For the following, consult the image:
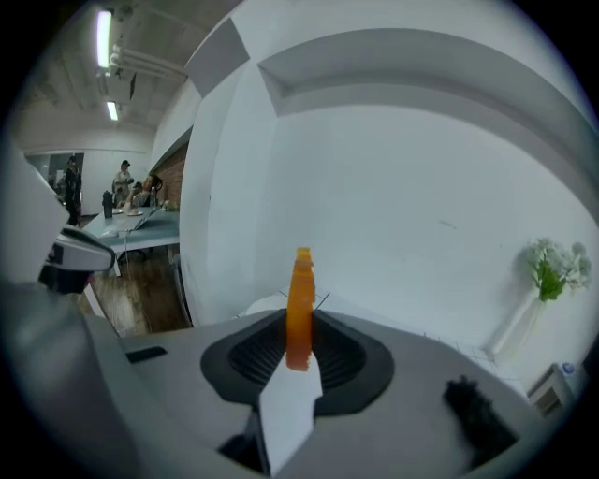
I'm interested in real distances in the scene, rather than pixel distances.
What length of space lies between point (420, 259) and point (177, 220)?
1213mm

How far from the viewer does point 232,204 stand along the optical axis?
408 mm

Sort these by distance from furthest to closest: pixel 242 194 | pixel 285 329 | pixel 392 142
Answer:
pixel 242 194, pixel 392 142, pixel 285 329

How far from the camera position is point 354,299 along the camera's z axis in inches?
13.90

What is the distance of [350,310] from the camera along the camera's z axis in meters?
0.324

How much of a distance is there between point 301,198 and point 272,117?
32.5 cm

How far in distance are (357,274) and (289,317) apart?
0.947 feet

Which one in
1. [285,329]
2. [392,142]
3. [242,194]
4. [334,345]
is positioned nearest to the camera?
[334,345]

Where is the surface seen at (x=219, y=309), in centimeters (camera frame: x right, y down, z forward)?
(-31.6, 27.4, 47.2)

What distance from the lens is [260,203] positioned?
49.4 centimetres

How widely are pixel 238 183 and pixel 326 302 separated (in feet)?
1.403

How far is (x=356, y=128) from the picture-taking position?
28.7 centimetres

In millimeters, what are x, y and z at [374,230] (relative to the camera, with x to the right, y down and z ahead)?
(172, -19, 306)

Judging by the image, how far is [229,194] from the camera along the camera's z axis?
0.387 meters

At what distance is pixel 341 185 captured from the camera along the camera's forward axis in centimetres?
33.5

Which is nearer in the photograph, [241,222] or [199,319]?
[241,222]

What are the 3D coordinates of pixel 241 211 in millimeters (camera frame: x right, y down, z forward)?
(-199, -90, 446)

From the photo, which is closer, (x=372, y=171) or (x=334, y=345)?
(x=334, y=345)

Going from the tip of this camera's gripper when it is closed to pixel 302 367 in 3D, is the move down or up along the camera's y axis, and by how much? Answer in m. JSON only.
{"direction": "down", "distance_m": 0.065}

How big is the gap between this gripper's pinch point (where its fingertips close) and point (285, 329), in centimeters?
2.0

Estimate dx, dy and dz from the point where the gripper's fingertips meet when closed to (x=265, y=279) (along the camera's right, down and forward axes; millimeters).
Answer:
(-134, 108, 435)

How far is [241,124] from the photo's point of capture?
32.9cm

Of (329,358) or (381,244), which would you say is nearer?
(329,358)

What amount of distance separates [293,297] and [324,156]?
0.367 m

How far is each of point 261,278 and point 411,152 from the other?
0.621 metres

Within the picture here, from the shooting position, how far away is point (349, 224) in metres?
0.338

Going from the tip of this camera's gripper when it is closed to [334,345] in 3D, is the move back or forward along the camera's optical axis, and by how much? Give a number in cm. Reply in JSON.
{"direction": "back", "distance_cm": 3.2}
